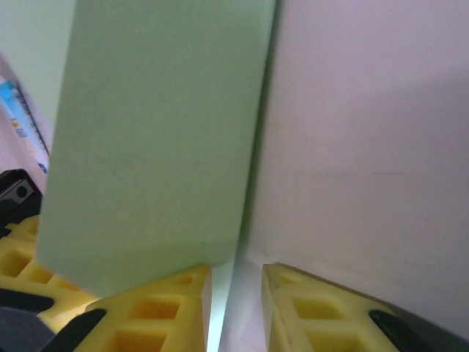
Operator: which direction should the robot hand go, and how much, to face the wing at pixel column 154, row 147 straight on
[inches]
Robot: left 0.8 in and up 1.8 in
